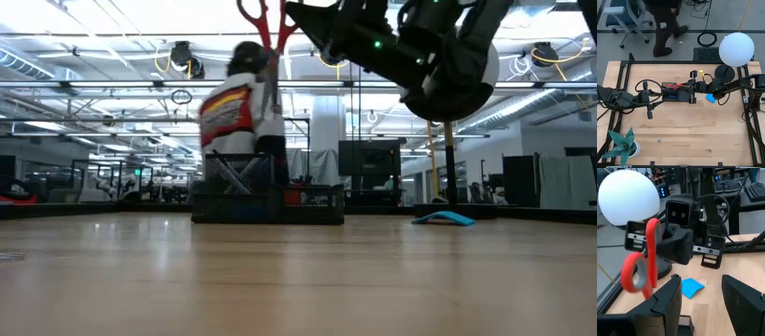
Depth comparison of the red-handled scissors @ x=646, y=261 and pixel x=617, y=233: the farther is pixel x=617, y=233.
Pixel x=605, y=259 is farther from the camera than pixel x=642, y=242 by 2.582 m.
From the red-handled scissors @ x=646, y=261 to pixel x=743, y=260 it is 0.539 m.
